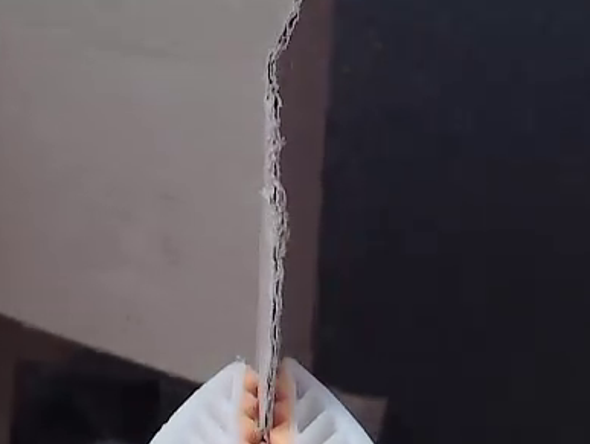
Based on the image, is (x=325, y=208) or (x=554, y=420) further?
(x=325, y=208)

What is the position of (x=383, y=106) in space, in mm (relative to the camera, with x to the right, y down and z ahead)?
(33, -43, 310)

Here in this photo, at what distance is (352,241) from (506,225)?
0.056m

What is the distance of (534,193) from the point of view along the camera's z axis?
0.290 m

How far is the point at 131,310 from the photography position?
22.4 centimetres

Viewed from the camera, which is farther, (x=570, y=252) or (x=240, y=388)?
(x=570, y=252)

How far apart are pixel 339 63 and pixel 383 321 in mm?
100

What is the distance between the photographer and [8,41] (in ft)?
0.646

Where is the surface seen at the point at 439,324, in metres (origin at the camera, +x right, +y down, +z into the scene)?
(0.051, 0.036, 0.290)

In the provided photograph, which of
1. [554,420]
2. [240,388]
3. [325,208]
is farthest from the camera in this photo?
[325,208]

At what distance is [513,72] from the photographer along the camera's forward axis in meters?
0.300

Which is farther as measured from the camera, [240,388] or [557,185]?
[557,185]

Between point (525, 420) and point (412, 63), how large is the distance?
0.452 feet

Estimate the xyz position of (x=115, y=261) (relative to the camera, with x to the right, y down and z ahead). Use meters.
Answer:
(-0.048, 0.010, 0.220)

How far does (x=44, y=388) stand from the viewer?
30.3cm

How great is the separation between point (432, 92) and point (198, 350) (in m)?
0.141

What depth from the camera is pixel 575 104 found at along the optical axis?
29.1cm

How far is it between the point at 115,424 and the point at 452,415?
0.123m

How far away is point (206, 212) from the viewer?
205 millimetres

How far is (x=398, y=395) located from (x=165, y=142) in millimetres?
138

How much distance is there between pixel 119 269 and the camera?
0.220 m

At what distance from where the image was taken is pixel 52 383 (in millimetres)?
302

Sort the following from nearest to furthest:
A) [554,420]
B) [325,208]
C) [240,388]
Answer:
1. [240,388]
2. [554,420]
3. [325,208]
